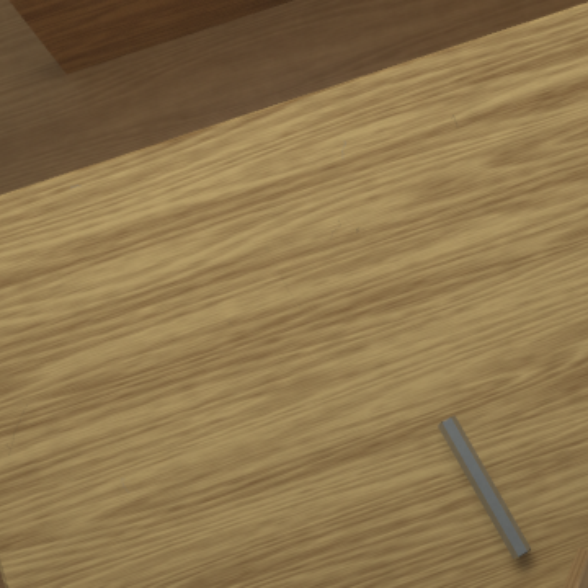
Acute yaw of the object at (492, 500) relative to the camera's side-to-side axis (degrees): 61 degrees
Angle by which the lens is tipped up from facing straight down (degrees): 9 degrees
